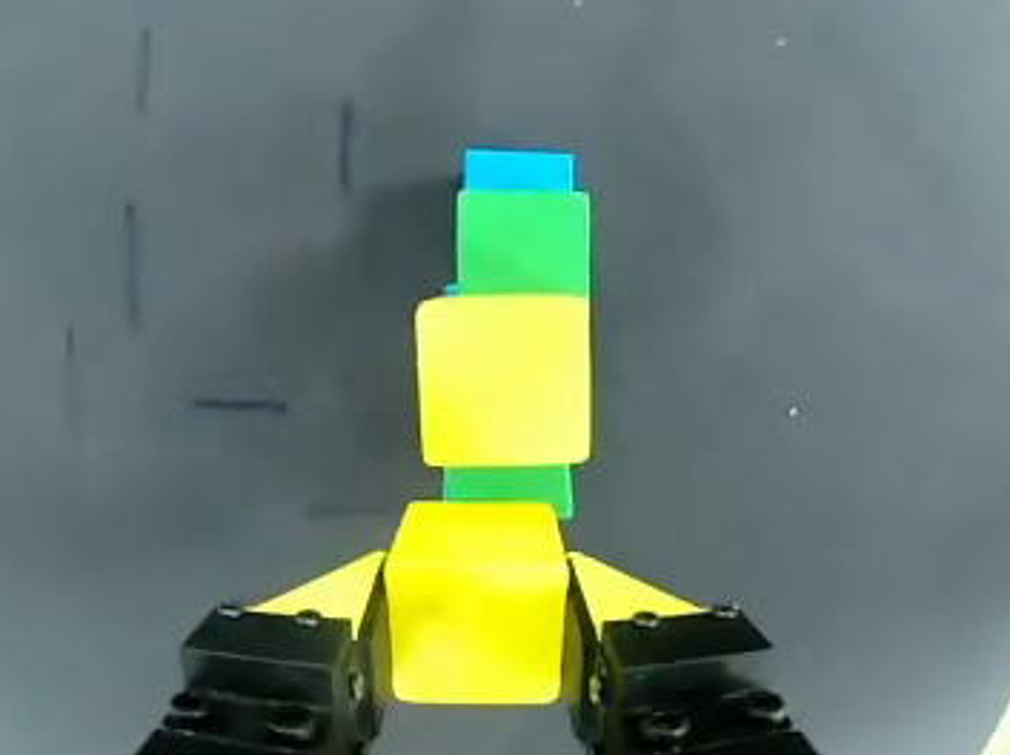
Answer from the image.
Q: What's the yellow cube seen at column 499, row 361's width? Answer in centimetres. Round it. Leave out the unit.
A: 3
